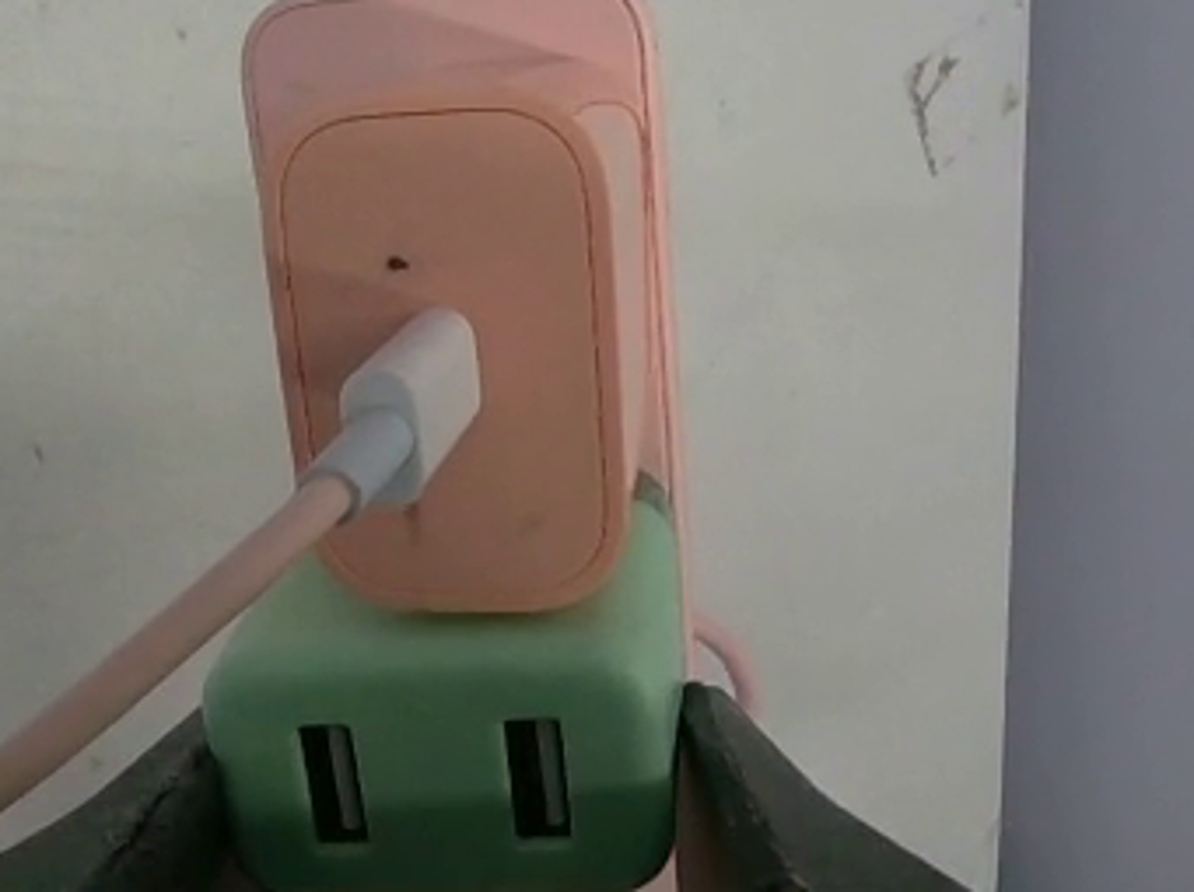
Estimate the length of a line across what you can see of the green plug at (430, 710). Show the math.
Real span ≈ 4.3 cm
Edges: (208, 732), (682, 686)
Apparent span = √((682 − 208)² + (732 − 686)²) = 476 px
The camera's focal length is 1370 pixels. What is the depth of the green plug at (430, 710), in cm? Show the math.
Depth = focal length × real span ÷ apparent span = 1370 × 4.3 ÷ 476 = 12.4 cm
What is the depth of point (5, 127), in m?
0.26
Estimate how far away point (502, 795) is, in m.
0.12
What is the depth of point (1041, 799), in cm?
67.3
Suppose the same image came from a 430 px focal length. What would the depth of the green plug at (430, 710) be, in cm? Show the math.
Depth = focal length × real span ÷ apparent span = 430 × 4.3 ÷ 476 = 3.9 cm
